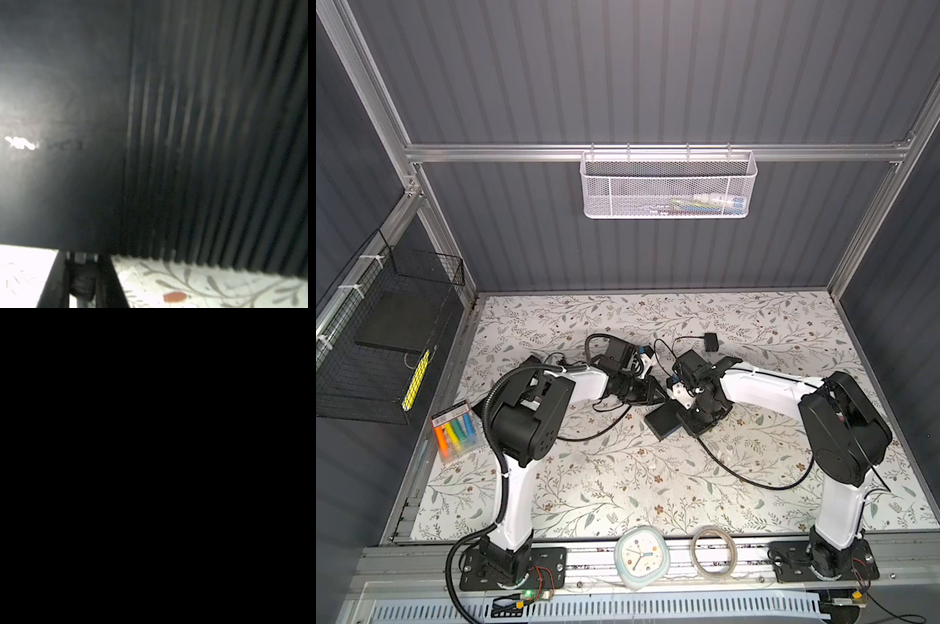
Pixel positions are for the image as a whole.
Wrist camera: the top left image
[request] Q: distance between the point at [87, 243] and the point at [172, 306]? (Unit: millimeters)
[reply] 74 millimeters.
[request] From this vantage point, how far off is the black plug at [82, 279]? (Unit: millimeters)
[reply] 74 millimeters.
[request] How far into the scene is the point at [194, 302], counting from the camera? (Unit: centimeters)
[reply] 11.7 centimeters.
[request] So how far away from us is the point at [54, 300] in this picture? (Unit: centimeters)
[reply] 5.9 centimeters.
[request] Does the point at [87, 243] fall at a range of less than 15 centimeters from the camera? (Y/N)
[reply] Y.
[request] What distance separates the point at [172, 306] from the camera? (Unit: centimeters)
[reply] 11.7 centimeters.
